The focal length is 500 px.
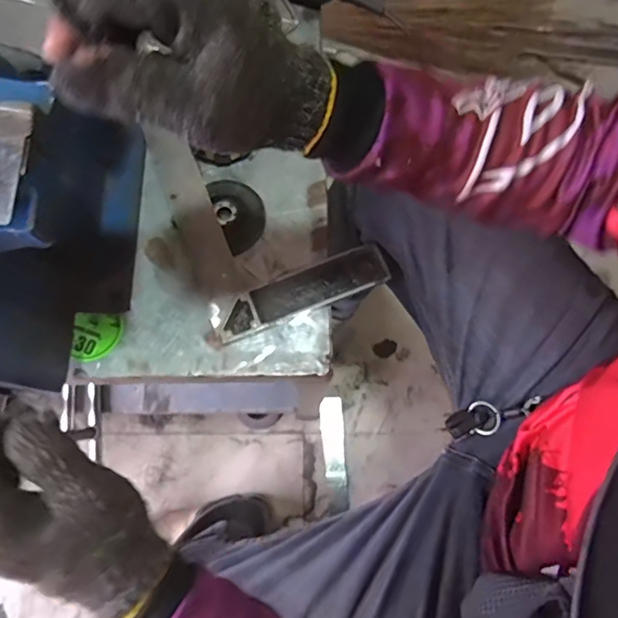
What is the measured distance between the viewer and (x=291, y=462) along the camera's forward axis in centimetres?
102.0

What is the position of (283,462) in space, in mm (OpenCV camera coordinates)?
(-51, 308, 1021)

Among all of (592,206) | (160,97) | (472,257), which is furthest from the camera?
(472,257)

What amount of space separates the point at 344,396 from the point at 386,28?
0.862m

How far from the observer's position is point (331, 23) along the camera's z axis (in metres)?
1.230

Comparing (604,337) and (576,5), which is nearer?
(604,337)

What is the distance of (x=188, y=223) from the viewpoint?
0.543m

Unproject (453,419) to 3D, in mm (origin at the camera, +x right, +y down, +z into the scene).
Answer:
(143, 110, 506)

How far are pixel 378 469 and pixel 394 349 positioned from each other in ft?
0.784

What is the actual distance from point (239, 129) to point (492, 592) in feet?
1.049

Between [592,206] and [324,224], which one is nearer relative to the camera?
[592,206]

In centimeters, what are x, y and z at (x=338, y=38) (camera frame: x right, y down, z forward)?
(7.5, -68.5, 125.3)

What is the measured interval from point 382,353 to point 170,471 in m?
0.481

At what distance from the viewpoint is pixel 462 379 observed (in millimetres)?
518

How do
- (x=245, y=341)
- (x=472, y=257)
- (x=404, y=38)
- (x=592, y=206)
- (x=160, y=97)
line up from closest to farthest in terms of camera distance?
(x=160, y=97), (x=592, y=206), (x=472, y=257), (x=245, y=341), (x=404, y=38)

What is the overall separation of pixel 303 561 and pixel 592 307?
0.362m

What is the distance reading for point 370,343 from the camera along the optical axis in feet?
3.460

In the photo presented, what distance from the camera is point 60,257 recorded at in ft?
1.433

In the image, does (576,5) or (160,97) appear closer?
(160,97)

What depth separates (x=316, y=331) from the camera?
517mm

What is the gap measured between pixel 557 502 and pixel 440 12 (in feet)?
3.876

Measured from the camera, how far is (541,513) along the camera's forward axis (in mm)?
368

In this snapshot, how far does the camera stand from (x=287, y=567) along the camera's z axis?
1.590 feet
